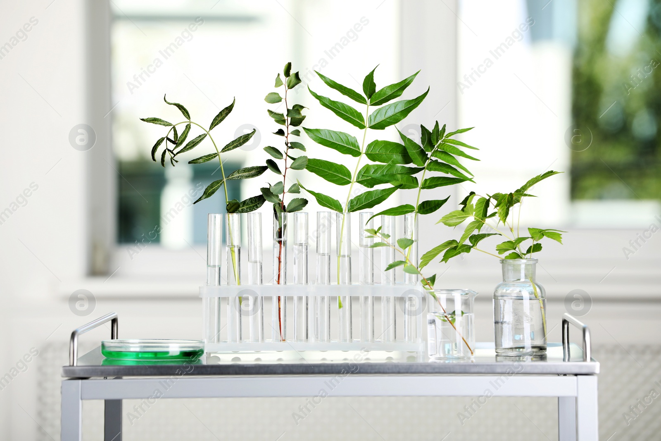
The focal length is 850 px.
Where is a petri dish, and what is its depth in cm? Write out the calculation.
Location: (151, 349)
Opposite edges: (101, 348), (203, 349)
Size in the image = √((203 − 101)² + (349 − 348)²) = 102 px
Physical size ≈ 9.4 cm
Distance = focal length × physical size ÷ size in the image = 850 × 9.4 ÷ 102 = 78.3 cm
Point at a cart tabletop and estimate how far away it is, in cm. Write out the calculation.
Location: (340, 366)
Opposite edges: (62, 370), (597, 362)
Size in the image = √((597 − 62)² + (370 − 362)²) = 535 px
Physical size ≈ 47.5 cm
Distance = focal length × physical size ÷ size in the image = 850 × 47.5 ÷ 535 = 75.5 cm
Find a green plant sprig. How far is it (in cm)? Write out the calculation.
Location: (359, 151)
Opposite edges: (339, 306), (375, 68)
Size in the image = √((375 − 339)² + (306 − 68)²) = 241 px
Physical size ≈ 24.0 cm
Distance = focal length × physical size ÷ size in the image = 850 × 24.0 ÷ 241 = 84.6 cm
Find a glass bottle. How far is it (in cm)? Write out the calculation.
Location: (519, 309)
Opposite edges: (518, 258), (521, 354)
Size in the image = √((521 − 518)² + (354 − 258)²) = 96 px
Physical size ≈ 9.0 cm
Distance = focal length × physical size ÷ size in the image = 850 × 9.0 ÷ 96 = 79.7 cm
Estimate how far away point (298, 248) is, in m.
0.829
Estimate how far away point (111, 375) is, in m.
0.753
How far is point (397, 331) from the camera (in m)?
0.823
